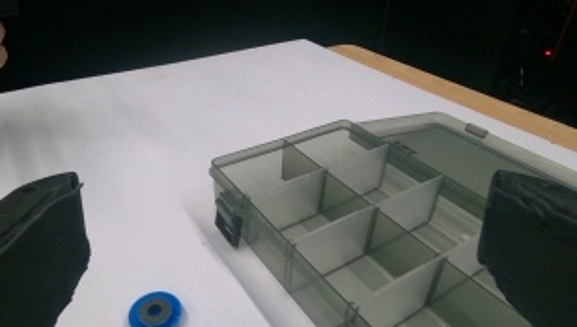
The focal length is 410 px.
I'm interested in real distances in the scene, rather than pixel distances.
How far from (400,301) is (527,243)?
156 millimetres

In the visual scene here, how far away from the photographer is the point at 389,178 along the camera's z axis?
13.06 inches

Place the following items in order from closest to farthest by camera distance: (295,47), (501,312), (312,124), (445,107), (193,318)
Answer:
(501,312), (193,318), (312,124), (445,107), (295,47)

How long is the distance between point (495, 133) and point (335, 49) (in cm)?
34.8

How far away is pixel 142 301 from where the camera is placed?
0.222m

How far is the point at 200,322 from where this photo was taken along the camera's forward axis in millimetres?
224

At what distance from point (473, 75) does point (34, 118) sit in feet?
4.881

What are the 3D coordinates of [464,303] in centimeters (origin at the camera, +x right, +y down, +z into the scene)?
(9.0, 7.2, 22.0)

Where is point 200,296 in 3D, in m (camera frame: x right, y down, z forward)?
(-0.053, 0.079, 0.239)

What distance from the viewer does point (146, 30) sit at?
1.021m

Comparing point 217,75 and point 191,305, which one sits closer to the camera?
point 191,305

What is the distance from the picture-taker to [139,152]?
0.368 meters

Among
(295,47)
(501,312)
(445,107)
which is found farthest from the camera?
(295,47)

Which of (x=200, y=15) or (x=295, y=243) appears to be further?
(x=200, y=15)

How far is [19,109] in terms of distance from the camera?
1.390 feet

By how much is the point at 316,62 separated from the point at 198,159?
0.302 m

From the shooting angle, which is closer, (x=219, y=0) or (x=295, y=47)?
(x=295, y=47)

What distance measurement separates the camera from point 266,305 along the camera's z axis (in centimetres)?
23.7

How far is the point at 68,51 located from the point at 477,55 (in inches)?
52.41

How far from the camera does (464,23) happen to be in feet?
4.882

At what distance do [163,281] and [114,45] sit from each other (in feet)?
3.025

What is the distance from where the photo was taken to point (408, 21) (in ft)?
5.020

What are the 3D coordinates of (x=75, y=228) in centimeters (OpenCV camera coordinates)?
(-4.3, 1.3, 7.7)
